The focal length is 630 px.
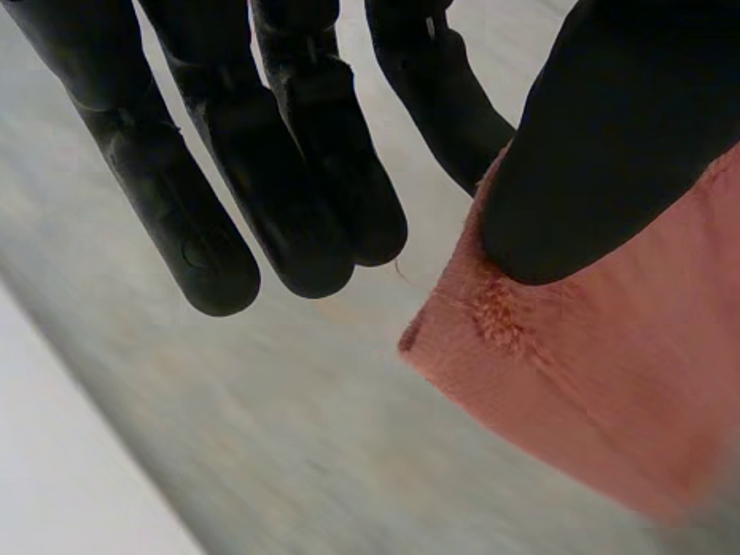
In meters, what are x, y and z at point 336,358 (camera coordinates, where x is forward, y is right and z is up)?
(0.543, -0.029, -0.071)

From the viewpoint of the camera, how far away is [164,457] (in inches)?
22.26

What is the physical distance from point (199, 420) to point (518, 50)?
17.32 inches

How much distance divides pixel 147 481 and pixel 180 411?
0.225 feet

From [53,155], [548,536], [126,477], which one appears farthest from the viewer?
[53,155]

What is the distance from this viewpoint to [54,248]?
0.647 m

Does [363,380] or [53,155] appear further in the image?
[53,155]

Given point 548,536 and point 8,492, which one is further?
point 8,492

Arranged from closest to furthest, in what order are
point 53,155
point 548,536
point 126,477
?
point 548,536, point 126,477, point 53,155

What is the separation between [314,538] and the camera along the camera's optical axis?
1.682 ft

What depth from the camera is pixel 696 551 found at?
43.9 centimetres

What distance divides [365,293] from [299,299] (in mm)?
60

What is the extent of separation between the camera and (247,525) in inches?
20.87

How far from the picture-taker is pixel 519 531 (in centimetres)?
47.3

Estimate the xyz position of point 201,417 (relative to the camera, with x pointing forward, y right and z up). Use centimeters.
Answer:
(56.4, -15.3, -12.7)

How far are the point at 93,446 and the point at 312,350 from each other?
0.752 ft

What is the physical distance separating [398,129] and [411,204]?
0.074m

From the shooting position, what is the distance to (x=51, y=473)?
0.580 metres

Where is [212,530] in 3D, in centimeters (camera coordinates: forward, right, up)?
(53.7, -13.7, -22.1)

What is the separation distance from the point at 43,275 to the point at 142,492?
0.249 metres

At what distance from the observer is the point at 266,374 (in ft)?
1.824

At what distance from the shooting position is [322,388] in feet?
1.772
